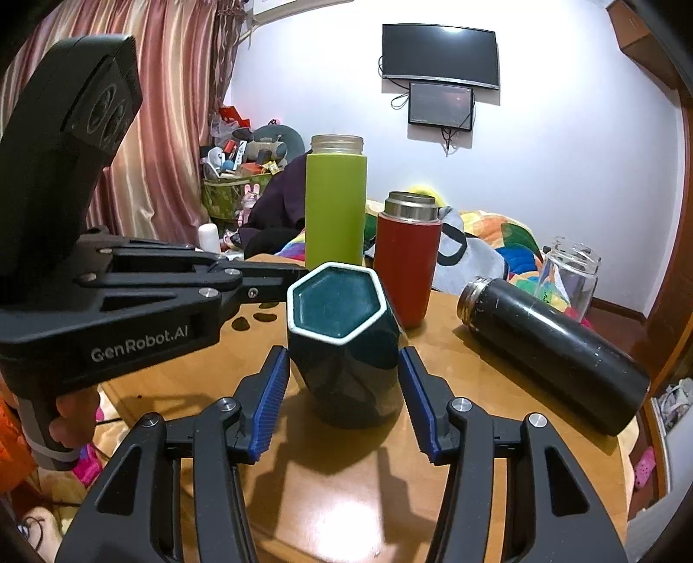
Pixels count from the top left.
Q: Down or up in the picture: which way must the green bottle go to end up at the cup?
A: down
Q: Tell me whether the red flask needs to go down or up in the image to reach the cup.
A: down
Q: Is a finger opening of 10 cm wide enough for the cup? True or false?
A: True
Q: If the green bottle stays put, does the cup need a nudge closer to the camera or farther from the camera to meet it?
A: farther
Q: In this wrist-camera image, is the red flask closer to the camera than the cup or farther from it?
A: farther
